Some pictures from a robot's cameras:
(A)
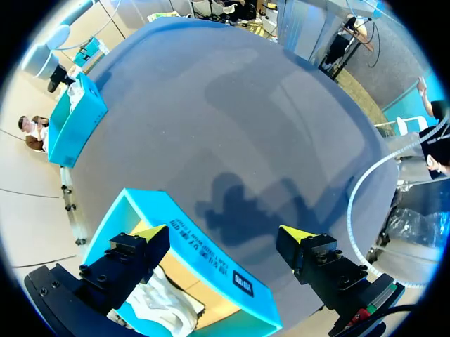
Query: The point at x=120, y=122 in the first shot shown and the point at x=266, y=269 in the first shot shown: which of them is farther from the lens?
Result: point at x=120, y=122 in the first shot shown
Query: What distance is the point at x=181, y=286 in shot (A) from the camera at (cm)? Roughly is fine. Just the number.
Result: 29
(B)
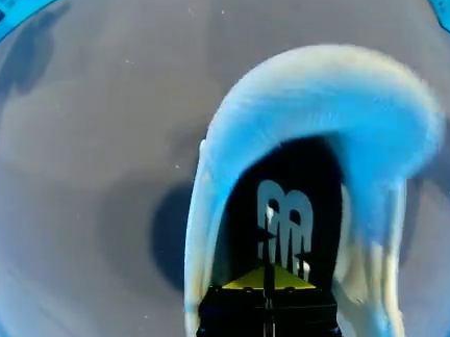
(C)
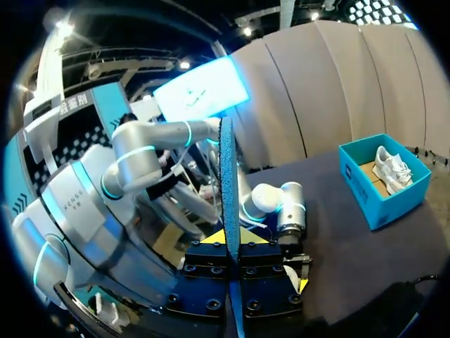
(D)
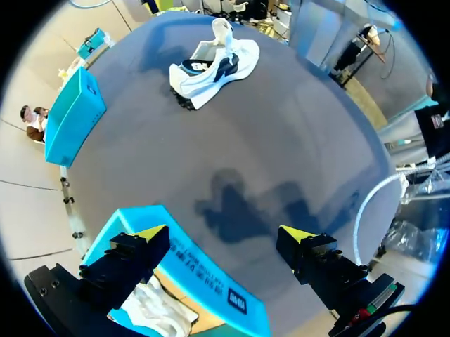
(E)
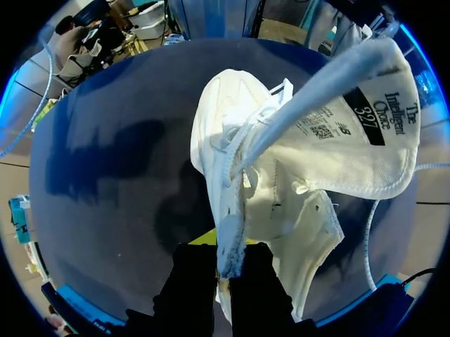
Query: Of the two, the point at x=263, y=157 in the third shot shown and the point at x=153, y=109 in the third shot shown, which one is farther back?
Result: point at x=153, y=109 in the third shot shown
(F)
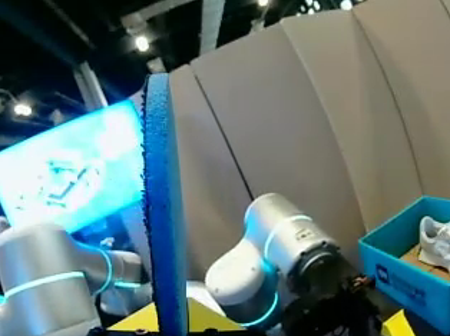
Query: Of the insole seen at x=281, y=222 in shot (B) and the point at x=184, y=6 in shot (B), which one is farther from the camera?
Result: point at x=184, y=6 in shot (B)
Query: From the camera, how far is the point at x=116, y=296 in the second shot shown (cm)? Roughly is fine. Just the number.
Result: 15
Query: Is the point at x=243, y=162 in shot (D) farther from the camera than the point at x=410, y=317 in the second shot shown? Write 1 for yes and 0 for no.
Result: 1
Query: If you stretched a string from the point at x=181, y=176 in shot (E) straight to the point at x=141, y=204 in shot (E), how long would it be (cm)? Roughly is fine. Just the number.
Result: 7
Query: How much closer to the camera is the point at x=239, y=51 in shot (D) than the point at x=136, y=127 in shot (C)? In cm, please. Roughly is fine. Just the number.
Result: 5
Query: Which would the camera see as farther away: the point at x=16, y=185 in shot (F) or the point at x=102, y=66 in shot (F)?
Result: point at x=102, y=66 in shot (F)
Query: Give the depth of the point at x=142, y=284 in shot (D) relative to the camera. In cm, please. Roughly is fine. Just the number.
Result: 23
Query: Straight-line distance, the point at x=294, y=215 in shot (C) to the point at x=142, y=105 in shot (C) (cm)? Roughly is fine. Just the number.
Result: 371
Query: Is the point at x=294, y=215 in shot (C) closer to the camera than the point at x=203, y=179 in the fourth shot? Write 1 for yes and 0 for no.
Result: 0
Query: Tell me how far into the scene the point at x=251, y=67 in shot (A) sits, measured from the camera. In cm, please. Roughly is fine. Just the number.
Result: 37
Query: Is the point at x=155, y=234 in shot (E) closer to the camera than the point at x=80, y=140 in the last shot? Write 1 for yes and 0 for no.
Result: 1
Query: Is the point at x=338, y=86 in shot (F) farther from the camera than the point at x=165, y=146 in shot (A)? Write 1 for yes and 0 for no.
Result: 1
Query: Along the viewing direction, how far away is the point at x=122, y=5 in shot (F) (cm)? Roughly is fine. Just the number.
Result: 459
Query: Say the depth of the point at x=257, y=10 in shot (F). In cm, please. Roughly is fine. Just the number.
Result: 552
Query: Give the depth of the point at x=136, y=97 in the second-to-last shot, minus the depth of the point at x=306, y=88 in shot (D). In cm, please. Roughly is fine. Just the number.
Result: -14
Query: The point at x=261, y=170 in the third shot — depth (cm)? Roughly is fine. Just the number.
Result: 235
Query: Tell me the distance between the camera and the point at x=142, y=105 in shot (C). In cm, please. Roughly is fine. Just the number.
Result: 272
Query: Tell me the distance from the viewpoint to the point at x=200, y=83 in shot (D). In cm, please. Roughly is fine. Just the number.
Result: 27
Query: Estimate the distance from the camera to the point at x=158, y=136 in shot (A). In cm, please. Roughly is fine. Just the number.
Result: 36
